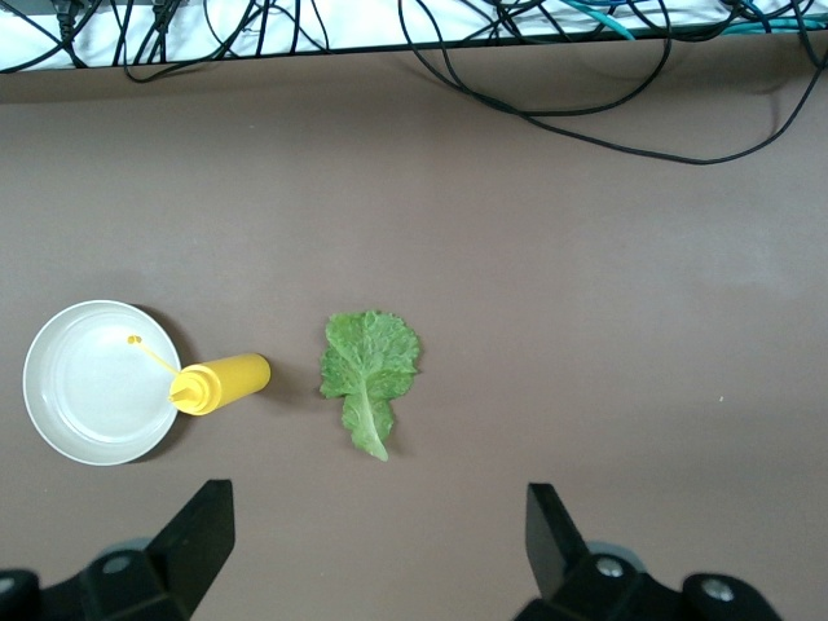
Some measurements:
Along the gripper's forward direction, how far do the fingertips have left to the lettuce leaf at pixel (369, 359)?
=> 16.2 inches
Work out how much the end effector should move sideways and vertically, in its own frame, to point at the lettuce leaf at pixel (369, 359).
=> left 1.6 inches, down 1.6 inches
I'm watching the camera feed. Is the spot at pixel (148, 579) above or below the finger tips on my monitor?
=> below
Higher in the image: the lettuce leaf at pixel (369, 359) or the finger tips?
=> the lettuce leaf at pixel (369, 359)
